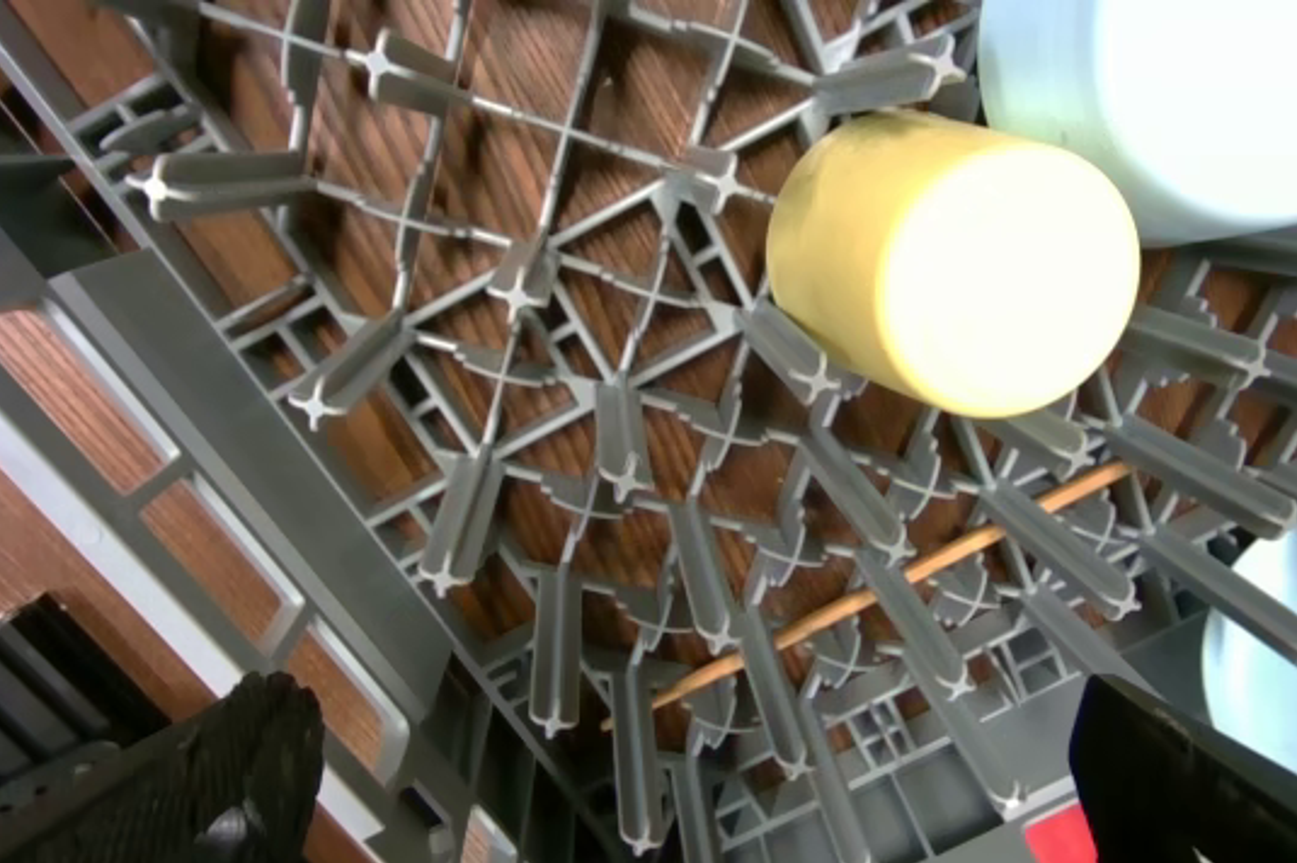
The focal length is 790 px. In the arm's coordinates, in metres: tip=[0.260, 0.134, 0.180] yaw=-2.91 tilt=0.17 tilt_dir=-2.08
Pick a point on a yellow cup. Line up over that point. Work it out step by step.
Yellow cup: pixel (951, 233)
Going straight down, the gripper lands at: (632, 370)
Error right in the picture ~ 0.059 m
Error up in the picture ~ 0.052 m
Picture right, in the arm's axes = (cos(yaw), sin(yaw)) = (cos(-2.91), sin(-2.91)) = (-0.973, -0.230)
Picture up, in the arm's axes = (-sin(yaw), cos(yaw)) = (0.230, -0.973)
Move = error right * picture right + error up * picture up = 0.059 * (-0.973, -0.230) + 0.052 * (0.230, -0.973) = (-0.045, -0.064) m
Goal = tip + move = (0.260, 0.134) + (-0.045, -0.064) = (0.215, 0.070) m
Length of the move = sqrt((-0.045)**2 + (-0.064)**2) = 0.078 m
Lined up to begin with (within 0.02 m)? 0.078 >= 0.02, so no
